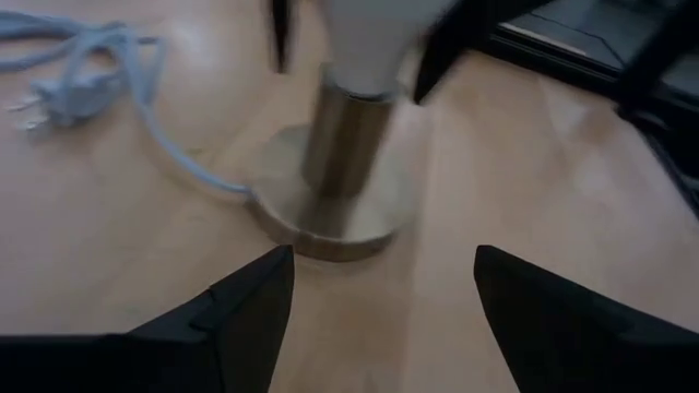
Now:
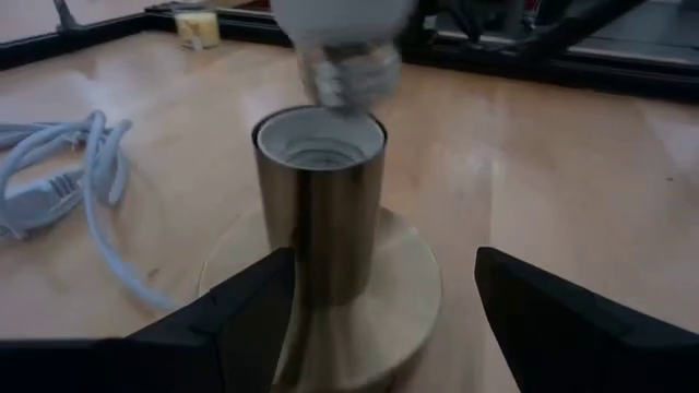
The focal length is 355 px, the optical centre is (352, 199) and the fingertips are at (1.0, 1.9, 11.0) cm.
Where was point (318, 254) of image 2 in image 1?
[338, 162]
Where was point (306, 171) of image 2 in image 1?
[353, 102]
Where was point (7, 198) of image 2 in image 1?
[72, 85]
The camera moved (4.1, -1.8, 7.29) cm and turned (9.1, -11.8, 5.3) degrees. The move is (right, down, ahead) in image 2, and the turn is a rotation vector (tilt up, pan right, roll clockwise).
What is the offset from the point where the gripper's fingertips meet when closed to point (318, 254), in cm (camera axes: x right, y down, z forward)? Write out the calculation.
Same point in image 1: (338, 162)
Lens distortion: small
With the camera's turn undone = (338, 162) rotated by (-9.1, 11.8, -5.3) degrees = (411, 217)
Shift in x = 411 - 318 = 93 px
Pixels from centre = 411 - 352 = 59 px
Depth = (focal length * move right - pixels from centre * move ahead) / shift = (355 * 4.1 - 59 * 7.29) / 93 = (1455.5 - 430.11) / 93 = 1025.39 / 93 = 11.0 cm
Right of the camera = (x - centre x) * depth / focal length = (318 - 352) * 11.0 / 355 = -1.1 cm
Down from the camera = (y - centre y) * depth / focal length = (254 - 199) * 11.0 / 355 = 1.7 cm
Offset = (right, down, depth) - fingertips = (-1.1, 1.7, 11.0) - (1.0, 1.9, 11.0) = (-2.1, -0.2, 0.0) cm
If I closed now, would that point be between the fingertips? maybe
